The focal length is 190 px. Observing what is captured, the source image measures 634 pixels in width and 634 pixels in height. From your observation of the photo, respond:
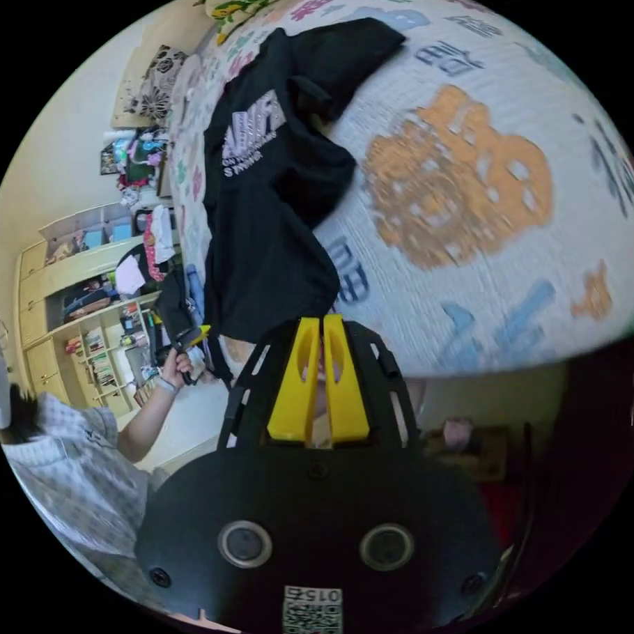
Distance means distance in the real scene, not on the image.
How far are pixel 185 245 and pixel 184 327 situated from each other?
38.0 cm

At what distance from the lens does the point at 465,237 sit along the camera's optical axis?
116mm

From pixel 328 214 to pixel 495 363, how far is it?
229 mm

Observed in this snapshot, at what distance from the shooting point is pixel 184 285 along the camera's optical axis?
1.845 ft

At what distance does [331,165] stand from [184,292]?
60.4 centimetres

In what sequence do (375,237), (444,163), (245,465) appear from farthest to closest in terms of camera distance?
(375,237)
(444,163)
(245,465)

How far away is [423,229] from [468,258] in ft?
0.145

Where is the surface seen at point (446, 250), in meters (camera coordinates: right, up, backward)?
(0.103, 0.053, -0.130)

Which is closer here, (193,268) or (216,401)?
(193,268)

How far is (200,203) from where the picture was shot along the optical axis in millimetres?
466

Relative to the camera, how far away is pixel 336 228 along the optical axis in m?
0.197

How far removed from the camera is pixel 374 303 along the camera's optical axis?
0.193 m

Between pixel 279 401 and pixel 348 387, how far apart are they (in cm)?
2.7

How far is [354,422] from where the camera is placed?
61 millimetres

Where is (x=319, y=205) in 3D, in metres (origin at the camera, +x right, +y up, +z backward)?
(0.002, 0.123, -0.196)

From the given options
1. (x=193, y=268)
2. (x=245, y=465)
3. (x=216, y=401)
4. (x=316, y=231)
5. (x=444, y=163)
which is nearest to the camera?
(x=245, y=465)

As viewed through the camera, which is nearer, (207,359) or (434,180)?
(434,180)

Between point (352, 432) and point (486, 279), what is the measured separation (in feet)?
0.481

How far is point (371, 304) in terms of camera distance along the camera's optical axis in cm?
19.5

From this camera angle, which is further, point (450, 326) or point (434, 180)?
point (450, 326)

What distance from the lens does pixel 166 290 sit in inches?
21.74

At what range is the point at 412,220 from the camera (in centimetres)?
14.2

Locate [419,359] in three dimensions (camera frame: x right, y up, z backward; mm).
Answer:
(102, -42, -177)
